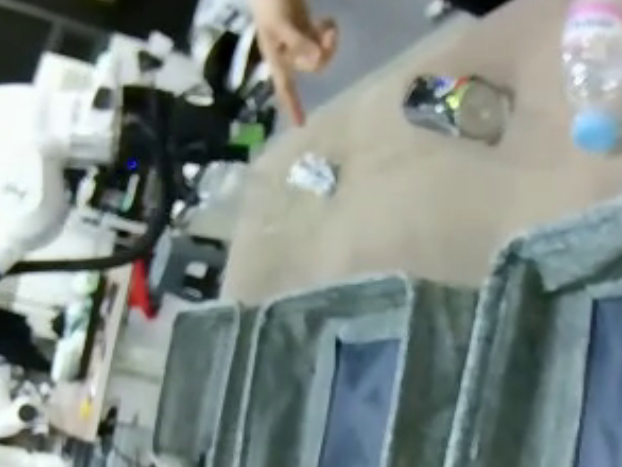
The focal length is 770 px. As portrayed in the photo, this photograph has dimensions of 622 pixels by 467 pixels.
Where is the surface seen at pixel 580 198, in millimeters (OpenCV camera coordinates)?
(191, -28, 532)

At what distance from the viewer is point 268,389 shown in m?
0.789

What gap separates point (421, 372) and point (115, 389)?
2048 mm

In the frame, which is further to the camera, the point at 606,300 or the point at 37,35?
the point at 37,35

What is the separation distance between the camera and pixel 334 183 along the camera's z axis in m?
0.940

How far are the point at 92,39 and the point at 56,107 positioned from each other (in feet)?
17.741

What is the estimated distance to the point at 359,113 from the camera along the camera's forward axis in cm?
93.6

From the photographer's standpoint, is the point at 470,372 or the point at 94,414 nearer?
the point at 470,372

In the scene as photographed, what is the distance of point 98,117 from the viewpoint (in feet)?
2.777

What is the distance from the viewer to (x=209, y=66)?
1903mm

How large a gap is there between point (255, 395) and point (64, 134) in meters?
0.361

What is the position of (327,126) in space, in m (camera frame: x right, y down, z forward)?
(0.021, -0.142, 1.020)

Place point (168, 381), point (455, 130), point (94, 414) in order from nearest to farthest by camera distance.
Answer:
point (455, 130), point (168, 381), point (94, 414)

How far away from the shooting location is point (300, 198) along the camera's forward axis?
3.383ft

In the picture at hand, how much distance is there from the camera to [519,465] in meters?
0.472

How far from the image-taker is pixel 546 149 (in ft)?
1.913

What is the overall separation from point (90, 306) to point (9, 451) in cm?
60.4

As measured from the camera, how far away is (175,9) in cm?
599.4

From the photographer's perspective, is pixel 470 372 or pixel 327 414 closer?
pixel 470 372

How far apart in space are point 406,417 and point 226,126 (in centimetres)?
148.1

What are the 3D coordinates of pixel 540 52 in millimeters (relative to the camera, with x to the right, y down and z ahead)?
(191, -158, 628)

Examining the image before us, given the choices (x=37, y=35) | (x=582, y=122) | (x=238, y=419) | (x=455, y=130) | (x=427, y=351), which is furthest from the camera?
(x=37, y=35)

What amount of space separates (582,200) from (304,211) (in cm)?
51.9
